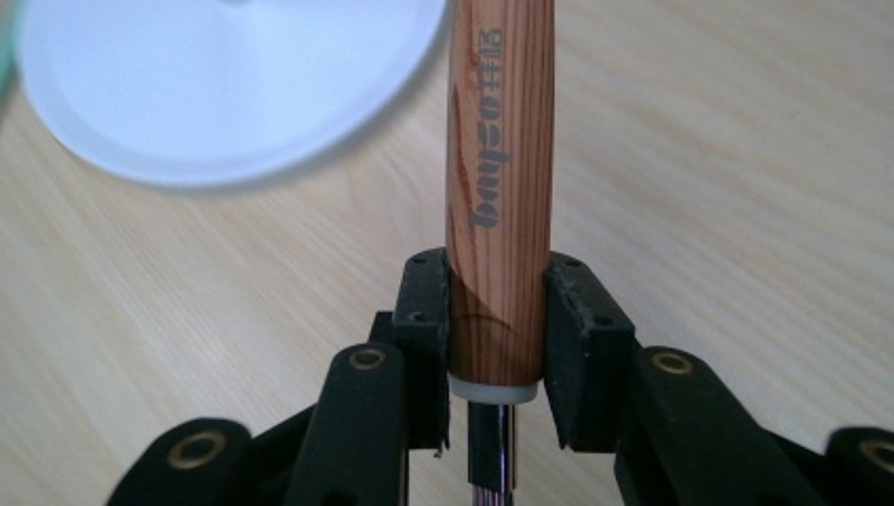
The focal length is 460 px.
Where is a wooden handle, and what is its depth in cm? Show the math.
Location: (504, 32)
Edges: (448, 190), (549, 193)
Apparent size = √((549 − 448)² + (193 − 190)²) = 101 px
True size ≈ 2.0 cm
Depth = focal length × true size / apparent size = 460 × 2.0 / 101 = 9.1 cm
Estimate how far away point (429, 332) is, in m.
0.07
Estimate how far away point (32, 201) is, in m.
0.20
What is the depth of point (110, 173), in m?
0.20
